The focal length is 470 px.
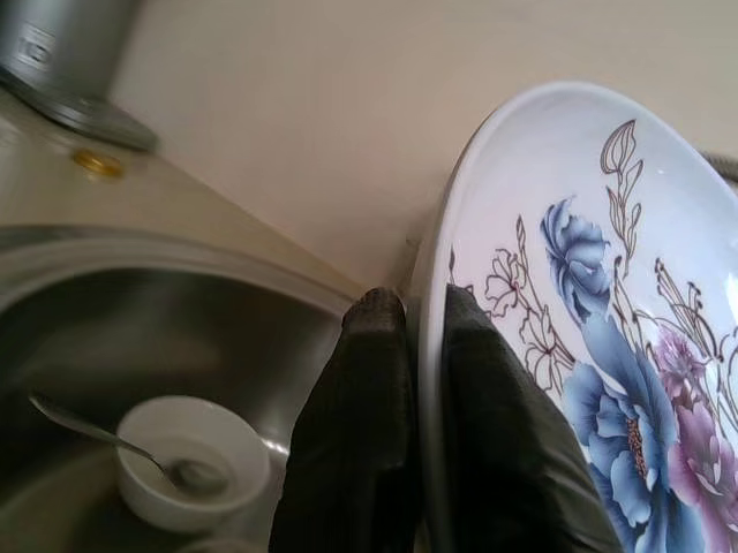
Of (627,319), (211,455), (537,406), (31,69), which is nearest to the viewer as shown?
(537,406)

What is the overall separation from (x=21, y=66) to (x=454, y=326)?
77.5 centimetres

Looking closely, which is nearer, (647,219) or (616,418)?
(616,418)

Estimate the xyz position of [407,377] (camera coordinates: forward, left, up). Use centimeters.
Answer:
(6.5, -0.6, -1.5)

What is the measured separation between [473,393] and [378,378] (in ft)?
0.043

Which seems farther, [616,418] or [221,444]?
[221,444]

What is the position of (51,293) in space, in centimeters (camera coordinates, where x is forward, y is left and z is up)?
(26.7, 18.2, -1.3)

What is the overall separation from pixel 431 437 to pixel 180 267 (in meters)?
0.348

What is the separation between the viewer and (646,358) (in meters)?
0.148

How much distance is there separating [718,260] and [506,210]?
98 mm

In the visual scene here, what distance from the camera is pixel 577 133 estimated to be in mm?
138

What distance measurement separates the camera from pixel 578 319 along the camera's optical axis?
13.9 centimetres

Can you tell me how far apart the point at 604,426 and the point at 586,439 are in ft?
0.035

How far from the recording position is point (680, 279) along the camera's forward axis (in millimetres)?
165

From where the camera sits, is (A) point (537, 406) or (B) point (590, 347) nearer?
(A) point (537, 406)

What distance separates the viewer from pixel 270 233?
599 mm

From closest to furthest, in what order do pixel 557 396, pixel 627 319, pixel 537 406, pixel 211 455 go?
pixel 537 406 → pixel 557 396 → pixel 627 319 → pixel 211 455

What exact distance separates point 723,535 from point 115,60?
934mm

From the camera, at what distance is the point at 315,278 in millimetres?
527

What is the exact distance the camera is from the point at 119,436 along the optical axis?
0.345 m

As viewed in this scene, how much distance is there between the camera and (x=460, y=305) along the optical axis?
0.078 m

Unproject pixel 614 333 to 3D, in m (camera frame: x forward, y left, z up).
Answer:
(0.145, -0.077, -0.020)

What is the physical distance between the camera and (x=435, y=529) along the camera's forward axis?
6.3 cm
